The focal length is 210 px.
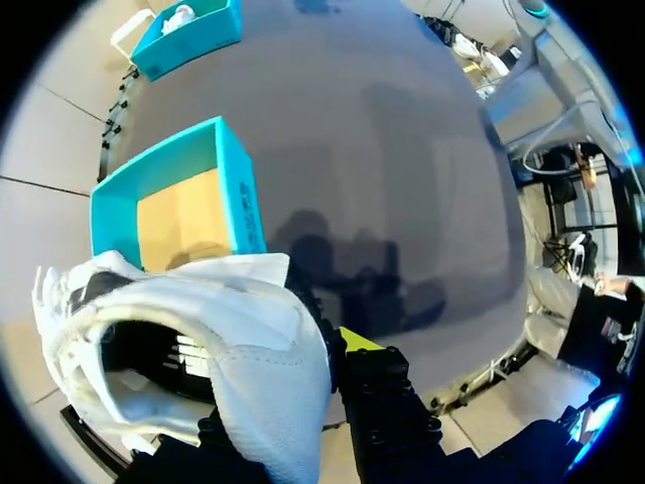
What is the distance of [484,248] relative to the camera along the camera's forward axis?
0.373 meters

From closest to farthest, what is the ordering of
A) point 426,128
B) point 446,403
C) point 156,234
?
1. point 156,234
2. point 426,128
3. point 446,403

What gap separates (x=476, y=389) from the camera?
1.207m

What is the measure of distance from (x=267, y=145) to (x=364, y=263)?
0.276 meters

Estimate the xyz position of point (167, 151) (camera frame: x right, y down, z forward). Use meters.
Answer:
(-0.222, -0.138, 0.227)

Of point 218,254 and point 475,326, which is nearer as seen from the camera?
point 218,254

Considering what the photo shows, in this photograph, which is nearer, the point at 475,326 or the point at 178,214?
the point at 178,214

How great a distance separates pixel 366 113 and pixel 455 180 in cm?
23.0

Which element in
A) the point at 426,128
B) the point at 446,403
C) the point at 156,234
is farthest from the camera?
the point at 446,403

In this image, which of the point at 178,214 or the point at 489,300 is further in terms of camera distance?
the point at 489,300

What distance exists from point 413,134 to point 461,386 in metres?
1.898

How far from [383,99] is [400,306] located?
1.390 feet

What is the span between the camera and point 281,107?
35.3 centimetres

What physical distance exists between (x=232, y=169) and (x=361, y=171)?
0.729ft

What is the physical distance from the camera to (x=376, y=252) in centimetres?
36.3

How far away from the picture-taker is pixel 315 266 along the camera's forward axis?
14.15 inches

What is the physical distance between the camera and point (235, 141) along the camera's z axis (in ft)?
0.881

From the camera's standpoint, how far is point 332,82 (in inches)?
13.99

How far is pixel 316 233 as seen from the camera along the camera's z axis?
0.359 metres

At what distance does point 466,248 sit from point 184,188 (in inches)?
22.78

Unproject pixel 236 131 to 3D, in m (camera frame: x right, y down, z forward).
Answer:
(-0.165, -0.225, 0.350)

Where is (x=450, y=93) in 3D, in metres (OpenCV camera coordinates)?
(0.338, -0.399, 0.367)

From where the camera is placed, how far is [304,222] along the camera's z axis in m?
0.357
